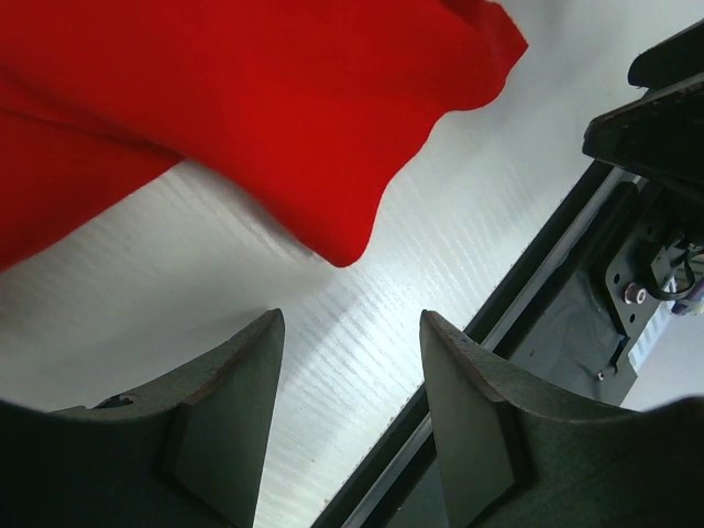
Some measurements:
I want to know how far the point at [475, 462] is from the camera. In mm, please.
Somewhere near 82 millimeters.
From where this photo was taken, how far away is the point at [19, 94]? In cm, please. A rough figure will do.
Depth: 9 centimeters.
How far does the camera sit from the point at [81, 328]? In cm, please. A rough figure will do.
Its depth is about 12 centimeters.
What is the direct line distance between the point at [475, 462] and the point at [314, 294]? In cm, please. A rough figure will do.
9 centimeters or so.
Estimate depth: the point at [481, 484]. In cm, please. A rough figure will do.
The point at [481, 484] sits about 8 centimeters away.
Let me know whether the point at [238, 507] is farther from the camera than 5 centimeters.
Yes
